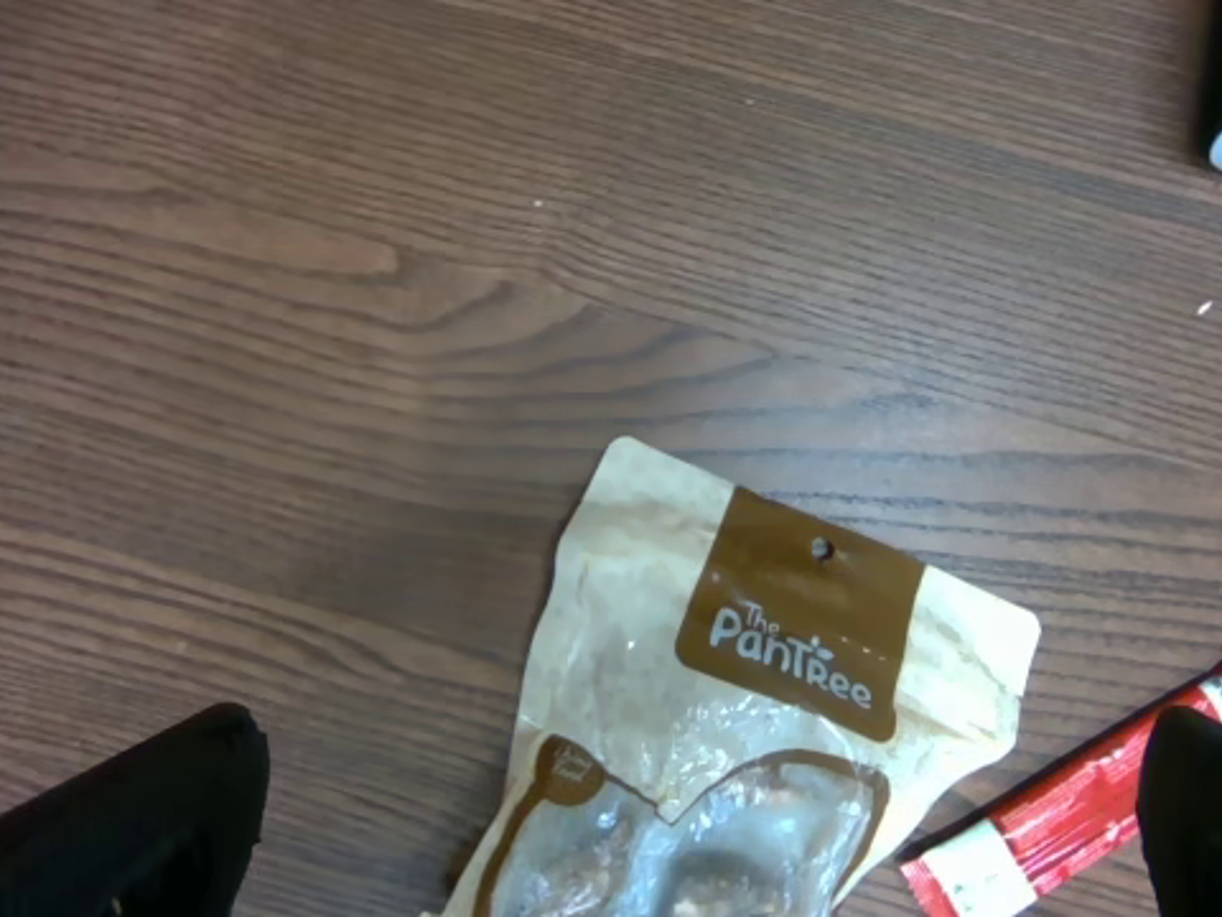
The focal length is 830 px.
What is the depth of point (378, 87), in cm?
28.8
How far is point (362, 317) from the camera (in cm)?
28.1
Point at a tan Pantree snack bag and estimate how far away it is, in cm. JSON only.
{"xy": [752, 676], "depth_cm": 24.5}
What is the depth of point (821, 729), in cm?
24.5
